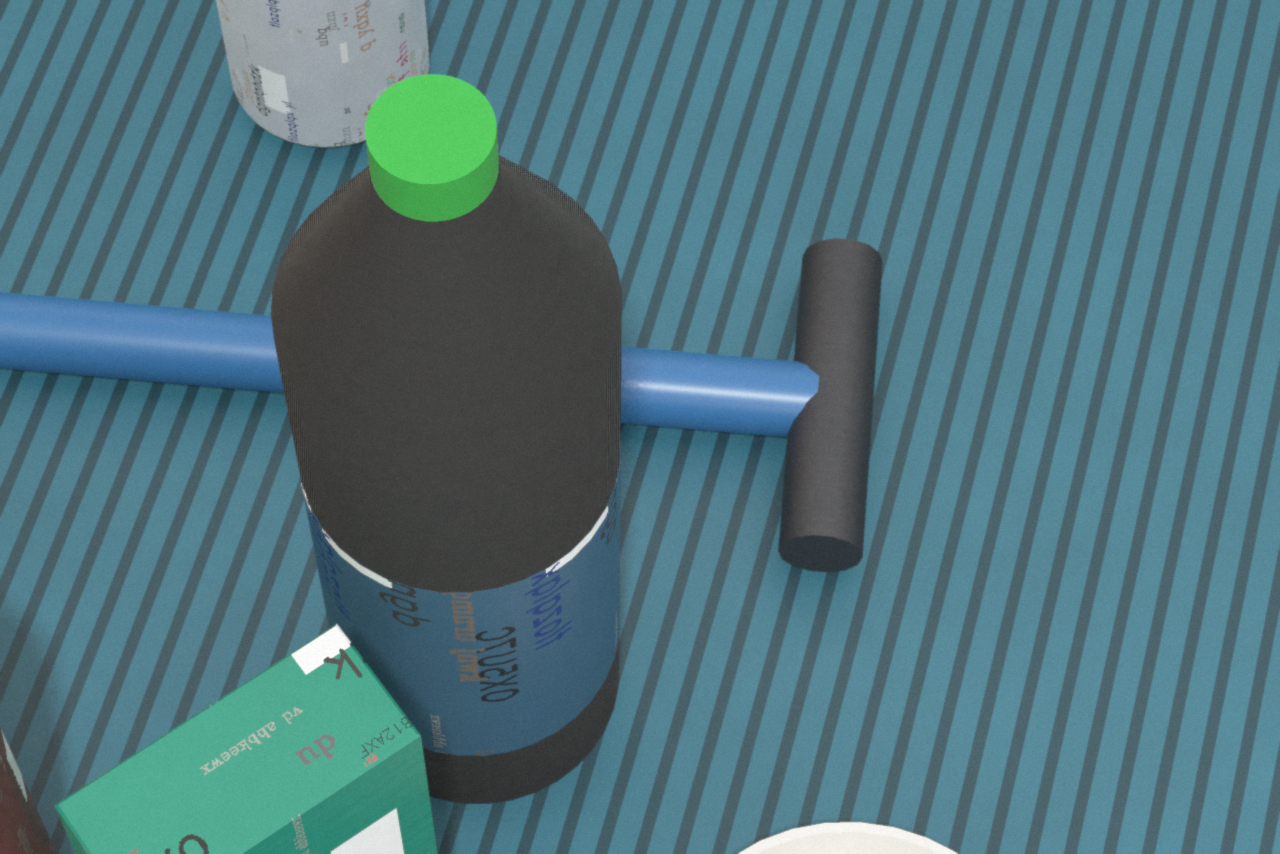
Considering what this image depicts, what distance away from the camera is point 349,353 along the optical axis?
747 millimetres

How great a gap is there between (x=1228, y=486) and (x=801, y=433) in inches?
5.63

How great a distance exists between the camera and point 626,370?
1005 mm

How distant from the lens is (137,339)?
1.010m

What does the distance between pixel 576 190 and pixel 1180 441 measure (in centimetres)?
22.2

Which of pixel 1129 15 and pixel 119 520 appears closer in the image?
pixel 119 520

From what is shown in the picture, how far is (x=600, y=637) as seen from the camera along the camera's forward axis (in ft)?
2.968

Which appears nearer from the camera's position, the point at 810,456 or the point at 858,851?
the point at 858,851

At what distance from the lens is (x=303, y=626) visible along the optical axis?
3.245 ft

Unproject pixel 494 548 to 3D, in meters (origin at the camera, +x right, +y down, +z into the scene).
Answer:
(-0.038, 0.031, 0.804)

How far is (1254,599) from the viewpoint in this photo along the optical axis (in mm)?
997

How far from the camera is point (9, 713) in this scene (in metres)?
0.974

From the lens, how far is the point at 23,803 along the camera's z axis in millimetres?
846

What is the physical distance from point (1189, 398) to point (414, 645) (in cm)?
30.7

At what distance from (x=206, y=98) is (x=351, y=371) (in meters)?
0.359

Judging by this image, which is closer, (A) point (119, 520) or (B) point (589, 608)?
(B) point (589, 608)

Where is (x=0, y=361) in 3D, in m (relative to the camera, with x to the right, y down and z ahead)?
(-0.210, -0.021, 1.017)
